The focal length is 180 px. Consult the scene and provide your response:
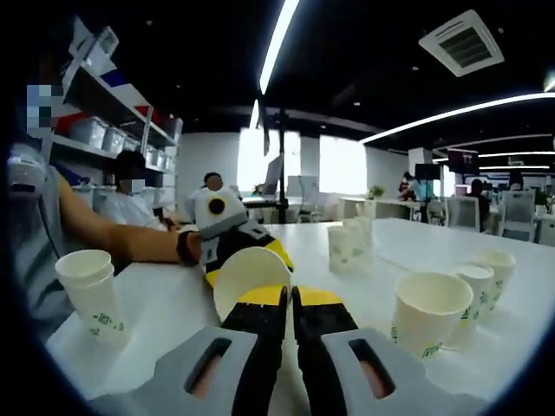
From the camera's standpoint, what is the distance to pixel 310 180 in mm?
4631

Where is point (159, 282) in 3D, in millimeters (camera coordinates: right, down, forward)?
(-218, 138, 238)

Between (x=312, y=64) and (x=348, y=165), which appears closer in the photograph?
(x=312, y=64)

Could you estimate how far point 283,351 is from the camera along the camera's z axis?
13.7cm

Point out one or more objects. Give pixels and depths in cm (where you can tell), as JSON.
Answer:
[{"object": "table", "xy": [165, 302], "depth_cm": 18.8}, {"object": "held cup", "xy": [251, 278]}]

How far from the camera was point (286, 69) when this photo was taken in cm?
240.8

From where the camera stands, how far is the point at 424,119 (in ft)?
8.913

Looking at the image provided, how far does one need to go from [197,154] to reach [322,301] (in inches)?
194.66

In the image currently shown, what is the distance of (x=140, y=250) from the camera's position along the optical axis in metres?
0.295

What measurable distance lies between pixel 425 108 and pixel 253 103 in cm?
379.2

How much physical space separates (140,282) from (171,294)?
0.254 ft

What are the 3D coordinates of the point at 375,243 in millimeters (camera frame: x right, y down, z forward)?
(279, 127, 521)

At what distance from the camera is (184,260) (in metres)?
0.323

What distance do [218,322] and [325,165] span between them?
499.0 centimetres

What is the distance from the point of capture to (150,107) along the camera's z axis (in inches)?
64.15

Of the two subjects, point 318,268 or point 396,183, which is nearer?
point 318,268

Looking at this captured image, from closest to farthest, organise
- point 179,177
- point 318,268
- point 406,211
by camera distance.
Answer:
1. point 318,268
2. point 406,211
3. point 179,177

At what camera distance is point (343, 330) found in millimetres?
62
